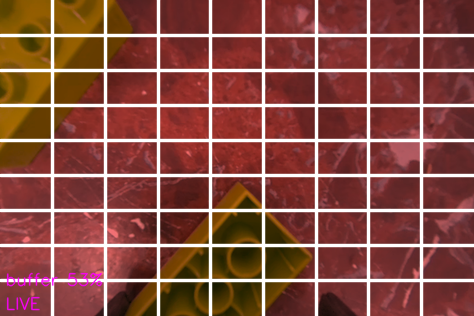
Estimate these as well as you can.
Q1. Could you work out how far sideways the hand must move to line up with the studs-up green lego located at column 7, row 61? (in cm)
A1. Left 6.2 centimetres

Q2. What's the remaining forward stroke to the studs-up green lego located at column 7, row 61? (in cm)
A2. 1.3 centimetres

